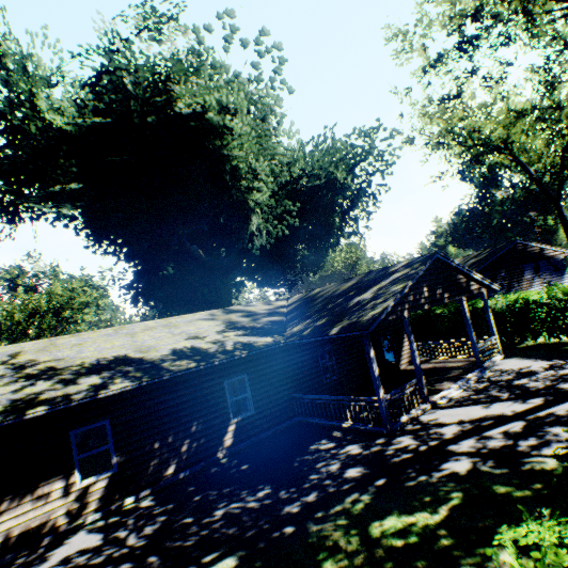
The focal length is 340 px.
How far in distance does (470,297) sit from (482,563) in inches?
1016

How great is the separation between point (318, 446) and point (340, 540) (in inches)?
195

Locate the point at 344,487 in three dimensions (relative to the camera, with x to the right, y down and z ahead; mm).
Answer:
(1544, 5132, 8527)

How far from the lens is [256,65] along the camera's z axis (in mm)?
24020

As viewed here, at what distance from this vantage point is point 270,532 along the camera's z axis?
24.5ft

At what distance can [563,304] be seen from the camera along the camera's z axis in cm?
1633

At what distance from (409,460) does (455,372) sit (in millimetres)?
8846

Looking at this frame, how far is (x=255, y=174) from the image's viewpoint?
774 inches

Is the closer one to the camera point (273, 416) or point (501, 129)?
point (273, 416)

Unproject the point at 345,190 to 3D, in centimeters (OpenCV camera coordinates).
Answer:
(427, -640, 2326)

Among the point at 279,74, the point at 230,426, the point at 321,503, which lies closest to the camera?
the point at 321,503

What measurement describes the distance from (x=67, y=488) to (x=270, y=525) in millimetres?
6245

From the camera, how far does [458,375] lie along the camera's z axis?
1561 cm

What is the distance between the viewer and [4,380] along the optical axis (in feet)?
35.4

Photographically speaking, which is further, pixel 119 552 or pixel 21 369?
pixel 21 369

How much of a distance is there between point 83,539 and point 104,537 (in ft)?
2.09

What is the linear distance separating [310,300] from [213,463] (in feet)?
29.6

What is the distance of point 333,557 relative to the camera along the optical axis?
620cm

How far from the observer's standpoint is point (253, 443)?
44.3ft

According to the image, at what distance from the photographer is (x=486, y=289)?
17730 millimetres

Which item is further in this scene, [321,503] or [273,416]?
[273,416]

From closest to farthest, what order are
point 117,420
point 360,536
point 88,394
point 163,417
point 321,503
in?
point 360,536, point 321,503, point 88,394, point 117,420, point 163,417

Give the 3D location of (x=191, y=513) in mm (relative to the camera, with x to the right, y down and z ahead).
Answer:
(-2428, 6098, 9223)
